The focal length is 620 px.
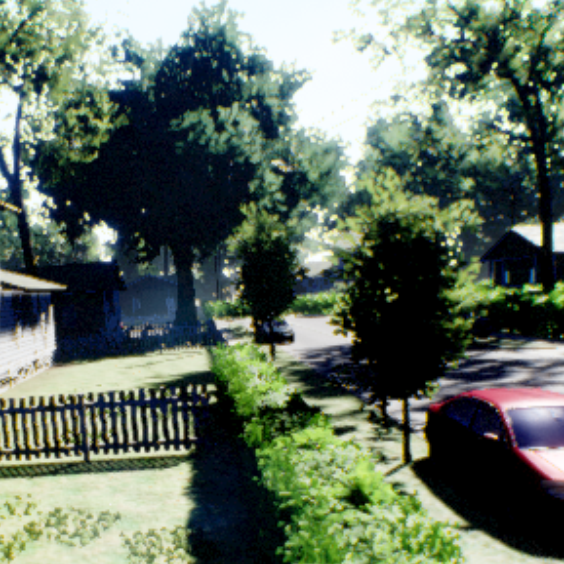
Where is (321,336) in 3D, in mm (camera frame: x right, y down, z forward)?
(2453, 4049, 45223)

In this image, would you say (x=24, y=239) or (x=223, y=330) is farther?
(x=223, y=330)

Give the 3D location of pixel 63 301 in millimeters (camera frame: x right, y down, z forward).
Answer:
(-15746, 1311, 43533)

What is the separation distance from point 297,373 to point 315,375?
1059 millimetres

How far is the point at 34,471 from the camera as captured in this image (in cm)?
1295

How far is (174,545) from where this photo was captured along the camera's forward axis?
345 inches

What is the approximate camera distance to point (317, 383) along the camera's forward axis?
23424 mm

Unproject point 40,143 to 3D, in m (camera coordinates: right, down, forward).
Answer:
(-16.77, -9.45, 43.19)

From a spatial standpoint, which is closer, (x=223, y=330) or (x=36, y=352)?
(x=36, y=352)

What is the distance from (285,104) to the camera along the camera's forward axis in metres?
66.6

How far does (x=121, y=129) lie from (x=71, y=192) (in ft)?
22.7

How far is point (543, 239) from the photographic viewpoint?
4199 centimetres

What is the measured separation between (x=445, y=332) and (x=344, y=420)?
19.4 ft

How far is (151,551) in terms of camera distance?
8531 millimetres

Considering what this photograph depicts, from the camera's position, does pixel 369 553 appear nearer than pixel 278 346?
Yes

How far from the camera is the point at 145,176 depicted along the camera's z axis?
50.5 m

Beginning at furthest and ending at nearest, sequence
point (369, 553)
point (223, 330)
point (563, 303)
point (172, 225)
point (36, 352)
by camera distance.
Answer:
point (223, 330) → point (172, 225) → point (563, 303) → point (36, 352) → point (369, 553)

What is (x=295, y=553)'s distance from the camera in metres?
4.97

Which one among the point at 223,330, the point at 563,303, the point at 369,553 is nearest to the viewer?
the point at 369,553

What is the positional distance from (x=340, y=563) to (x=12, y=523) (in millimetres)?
7468

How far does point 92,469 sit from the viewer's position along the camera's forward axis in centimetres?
1302

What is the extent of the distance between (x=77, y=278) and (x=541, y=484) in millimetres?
40908

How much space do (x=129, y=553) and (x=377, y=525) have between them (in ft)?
15.2
